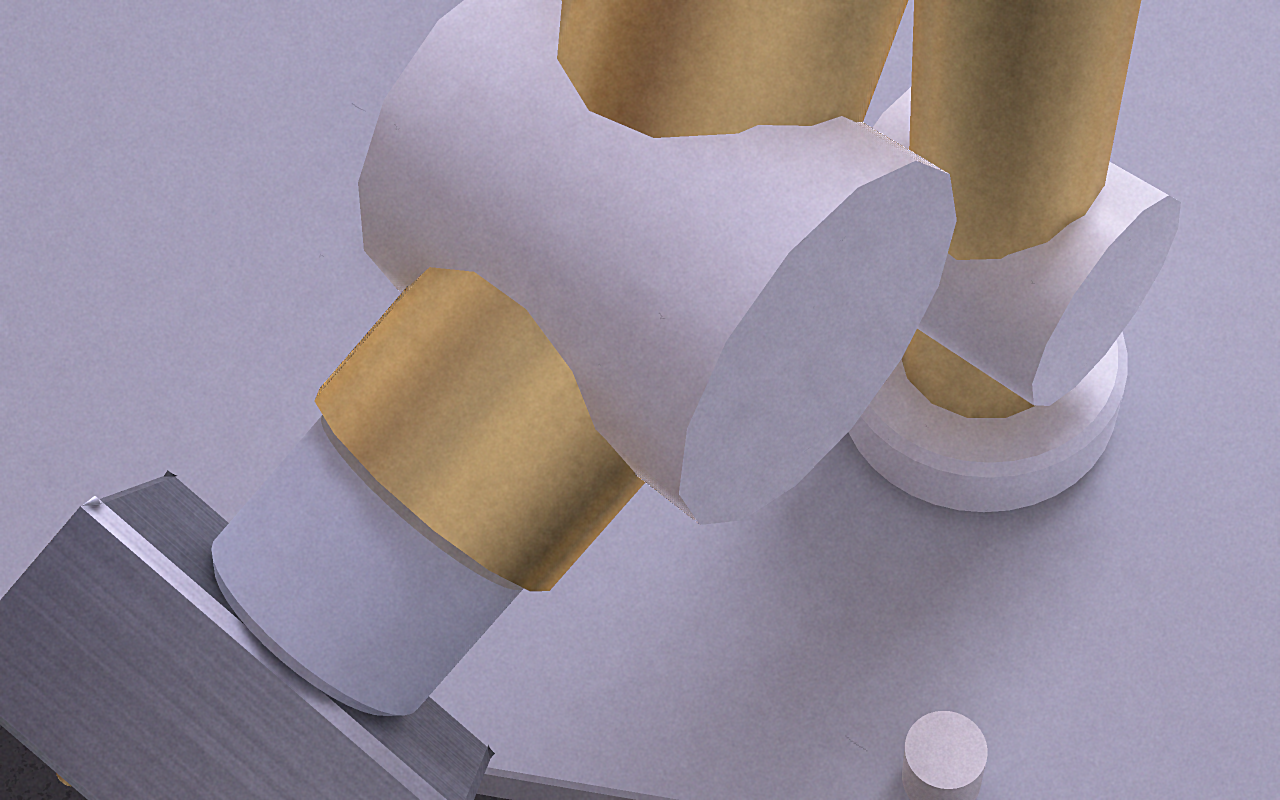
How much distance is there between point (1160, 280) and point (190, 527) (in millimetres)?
461

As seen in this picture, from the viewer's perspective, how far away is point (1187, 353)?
25.91 inches

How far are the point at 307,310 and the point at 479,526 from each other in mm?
422

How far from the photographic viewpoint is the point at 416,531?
0.315 meters

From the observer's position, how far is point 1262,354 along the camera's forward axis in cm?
65.4

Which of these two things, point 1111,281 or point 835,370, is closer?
point 835,370

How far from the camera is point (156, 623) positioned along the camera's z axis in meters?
0.320

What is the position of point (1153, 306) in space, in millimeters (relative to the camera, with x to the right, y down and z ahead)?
(210, -38, 672)

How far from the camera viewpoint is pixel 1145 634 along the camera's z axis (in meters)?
0.597

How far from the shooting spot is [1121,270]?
1.772 feet

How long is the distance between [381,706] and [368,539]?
0.036 metres

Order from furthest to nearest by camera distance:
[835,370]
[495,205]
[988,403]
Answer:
1. [988,403]
2. [835,370]
3. [495,205]

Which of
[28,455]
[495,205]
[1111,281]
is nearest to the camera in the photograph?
[495,205]

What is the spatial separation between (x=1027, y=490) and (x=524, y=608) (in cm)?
19.5

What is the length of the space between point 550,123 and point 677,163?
2.7 cm

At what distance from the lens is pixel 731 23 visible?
0.948 feet

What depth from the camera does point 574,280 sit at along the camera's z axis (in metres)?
0.300

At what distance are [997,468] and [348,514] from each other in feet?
1.120

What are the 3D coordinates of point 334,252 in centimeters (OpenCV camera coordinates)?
(-13.6, -6.6, 73.0)

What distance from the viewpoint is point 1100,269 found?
1.708ft

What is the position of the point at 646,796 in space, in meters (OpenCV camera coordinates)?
(0.002, 0.141, 0.584)

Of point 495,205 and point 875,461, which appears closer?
point 495,205
